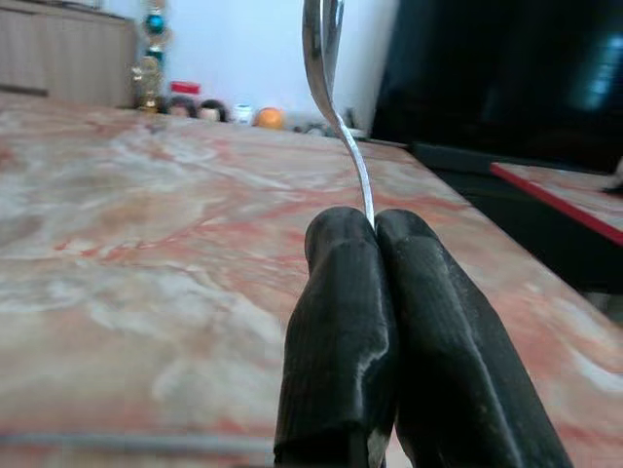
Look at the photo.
ok so the surface at (69, 84) and the surface at (274, 166), which one is further away from the camera in this shot surface at (69, 84)
Distance of the surface at (566, 373) from the lens in inches? Digits only. 10.3
What margin of depth does the surface at (577, 372) have over the surface at (401, 257) in inches? Digits only. 7.5
Work out which of the surface at (133, 260) and the surface at (399, 248) is closer to the camera. surface at (399, 248)
How far from the surface at (274, 166) is the surface at (133, 260) in inches? Digits only. 13.1
